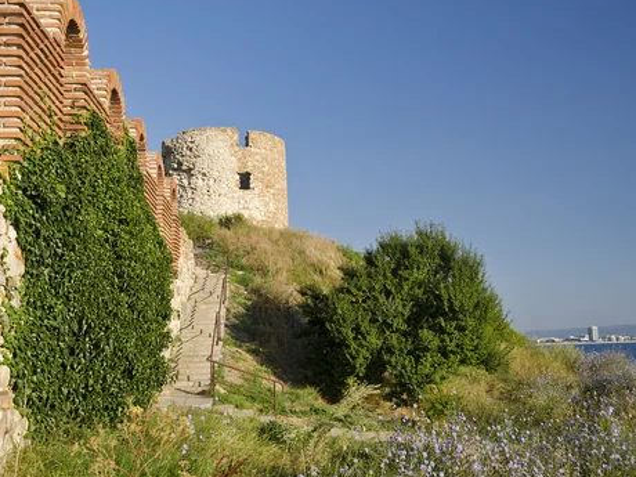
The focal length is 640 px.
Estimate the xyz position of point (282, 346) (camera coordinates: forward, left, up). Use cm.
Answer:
(1597, 88, -269)

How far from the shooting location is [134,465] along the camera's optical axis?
486cm

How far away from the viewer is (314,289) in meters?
15.6

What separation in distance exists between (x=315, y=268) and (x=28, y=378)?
1688cm

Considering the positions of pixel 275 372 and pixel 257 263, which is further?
pixel 257 263

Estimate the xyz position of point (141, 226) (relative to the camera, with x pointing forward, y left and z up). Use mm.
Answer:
(8577, 2365, 168)

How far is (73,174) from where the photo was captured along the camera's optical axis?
6.22 m

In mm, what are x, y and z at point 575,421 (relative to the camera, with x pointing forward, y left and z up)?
(9410, -3807, -2693)

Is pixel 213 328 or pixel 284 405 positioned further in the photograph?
pixel 213 328

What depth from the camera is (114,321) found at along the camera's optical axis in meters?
6.95

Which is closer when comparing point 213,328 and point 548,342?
point 213,328

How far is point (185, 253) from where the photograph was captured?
16167 millimetres

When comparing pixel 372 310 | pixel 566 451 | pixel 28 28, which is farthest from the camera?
pixel 372 310

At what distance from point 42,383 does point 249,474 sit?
1969mm

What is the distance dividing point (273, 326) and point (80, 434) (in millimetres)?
11075

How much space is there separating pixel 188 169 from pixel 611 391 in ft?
69.3

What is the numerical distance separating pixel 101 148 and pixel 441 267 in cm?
1023

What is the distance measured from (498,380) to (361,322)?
12.2ft

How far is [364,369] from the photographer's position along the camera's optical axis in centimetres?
1384

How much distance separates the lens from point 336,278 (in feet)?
70.6

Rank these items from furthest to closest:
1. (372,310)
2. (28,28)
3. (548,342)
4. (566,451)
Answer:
(548,342)
(372,310)
(566,451)
(28,28)

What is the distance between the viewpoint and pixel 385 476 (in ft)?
17.2

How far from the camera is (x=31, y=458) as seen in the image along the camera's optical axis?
5.06 metres
